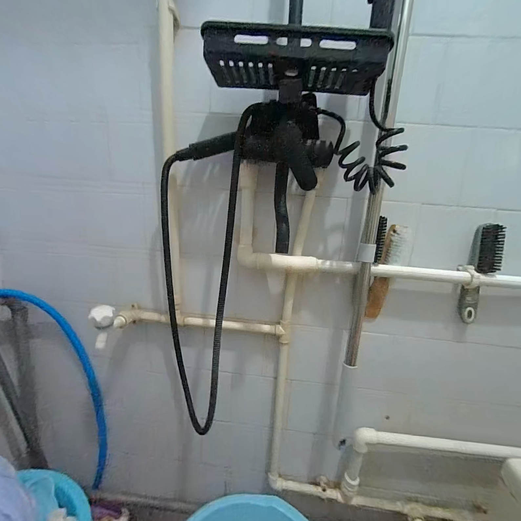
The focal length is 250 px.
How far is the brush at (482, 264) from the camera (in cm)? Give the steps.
Opposite edges: (494, 223), (469, 324)
Real size parallel to the image plane ≈ 21.4 cm
Size in pixels = sqrt((494 - 469)^2 + (324 - 223)^2) = 104 px
Depth = focal length * real size / size in pixels = 250 * 21.4 / 104 = 51.4 cm
